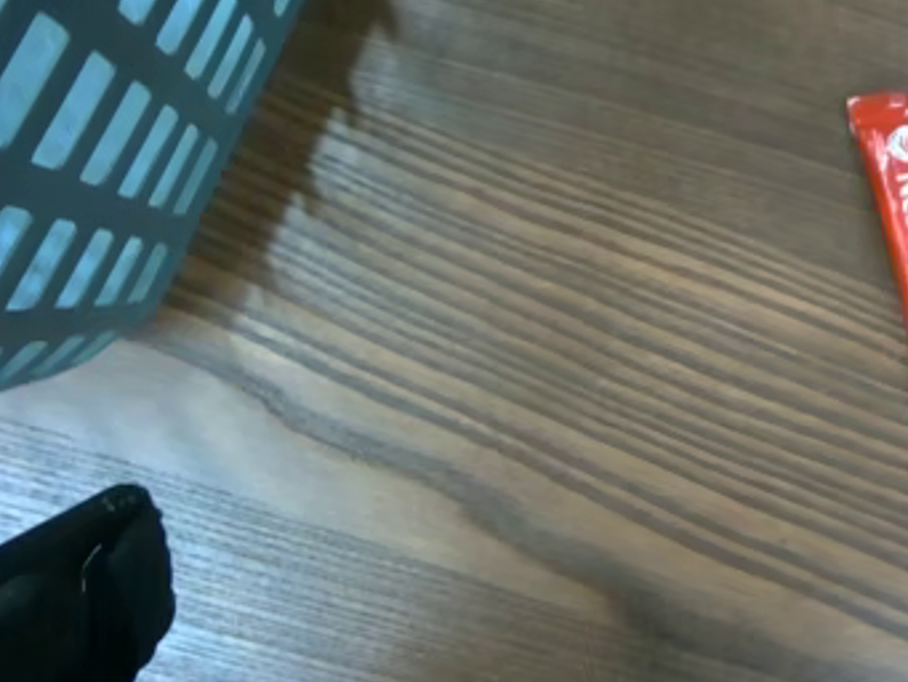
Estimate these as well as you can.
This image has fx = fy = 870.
1. The grey basket near (x=1, y=65) sits on which side of the fingers, left or right?
Left
2. Determine the axial distance between the fingertips and the grey basket near (x=1, y=65).
0.084 m
3. wrist cam says up or down from the gripper's centerline for the grey basket near (x=1, y=65)?
Up
